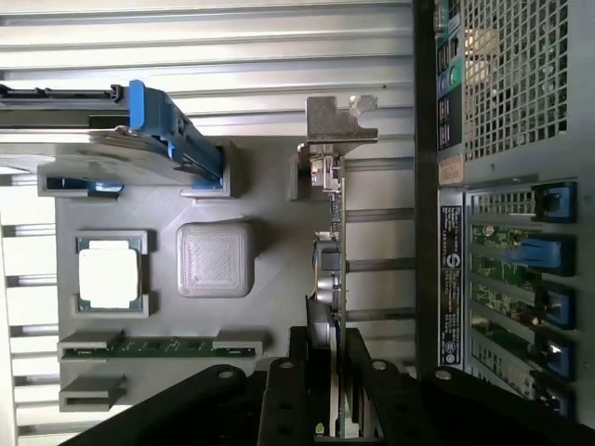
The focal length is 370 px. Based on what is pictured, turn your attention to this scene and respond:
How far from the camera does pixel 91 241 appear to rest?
26.5 centimetres

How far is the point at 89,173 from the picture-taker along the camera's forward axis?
0.214 metres

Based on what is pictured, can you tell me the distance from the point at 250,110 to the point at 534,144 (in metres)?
0.194

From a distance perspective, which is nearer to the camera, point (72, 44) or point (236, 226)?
point (236, 226)

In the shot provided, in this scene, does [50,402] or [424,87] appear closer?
[424,87]

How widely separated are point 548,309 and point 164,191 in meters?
0.250

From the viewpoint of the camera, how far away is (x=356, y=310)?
28.9 cm

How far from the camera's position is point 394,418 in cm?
7.7

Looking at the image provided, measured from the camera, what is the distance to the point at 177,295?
27.9cm

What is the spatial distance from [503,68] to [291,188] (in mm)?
136

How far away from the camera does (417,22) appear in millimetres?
263

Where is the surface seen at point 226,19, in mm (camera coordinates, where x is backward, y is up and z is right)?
(-278, 159, -54)

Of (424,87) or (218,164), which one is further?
(424,87)

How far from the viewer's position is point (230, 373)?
0.330 ft

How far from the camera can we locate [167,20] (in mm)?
278

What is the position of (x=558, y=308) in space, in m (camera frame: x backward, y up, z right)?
(-0.145, -0.033, 0.105)

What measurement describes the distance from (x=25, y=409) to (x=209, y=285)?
267 mm
